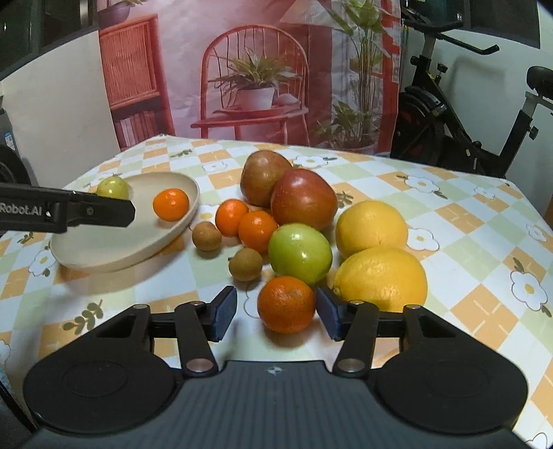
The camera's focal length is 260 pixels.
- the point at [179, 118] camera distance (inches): 31.5
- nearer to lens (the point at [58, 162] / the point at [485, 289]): point at [485, 289]
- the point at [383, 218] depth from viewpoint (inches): 7.2
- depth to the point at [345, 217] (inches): 7.7
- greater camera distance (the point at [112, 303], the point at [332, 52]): point at [332, 52]
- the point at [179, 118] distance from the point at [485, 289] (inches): 36.4
